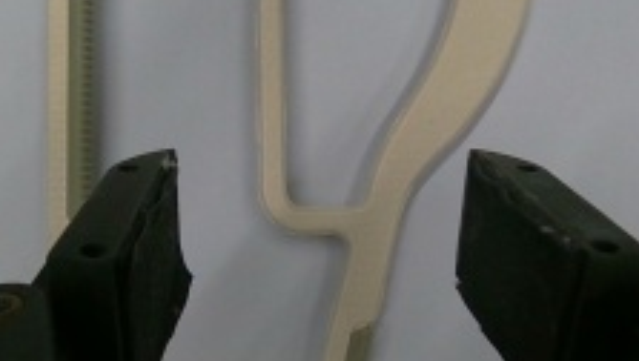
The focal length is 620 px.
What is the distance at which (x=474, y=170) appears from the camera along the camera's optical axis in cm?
10.6

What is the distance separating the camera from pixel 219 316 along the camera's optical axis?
0.167 m

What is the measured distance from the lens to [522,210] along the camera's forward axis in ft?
0.295

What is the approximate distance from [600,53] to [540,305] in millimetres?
108

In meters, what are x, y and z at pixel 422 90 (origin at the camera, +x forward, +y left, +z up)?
(0.166, -0.027, 0.024)

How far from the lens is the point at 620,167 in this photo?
6.57 inches

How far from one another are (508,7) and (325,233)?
77 mm

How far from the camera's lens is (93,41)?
17.3cm

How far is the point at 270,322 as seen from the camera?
0.546 feet

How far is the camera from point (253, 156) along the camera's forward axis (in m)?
0.170

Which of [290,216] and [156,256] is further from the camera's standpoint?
[290,216]

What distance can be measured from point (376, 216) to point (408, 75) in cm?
3.9

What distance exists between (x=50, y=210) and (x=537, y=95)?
0.136 metres

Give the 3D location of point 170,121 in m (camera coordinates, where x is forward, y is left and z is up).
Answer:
(0.171, 0.041, 0.016)

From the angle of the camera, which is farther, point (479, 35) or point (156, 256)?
point (479, 35)

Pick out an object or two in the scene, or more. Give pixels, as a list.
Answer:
- hanger (419, 116)

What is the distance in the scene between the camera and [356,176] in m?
0.168
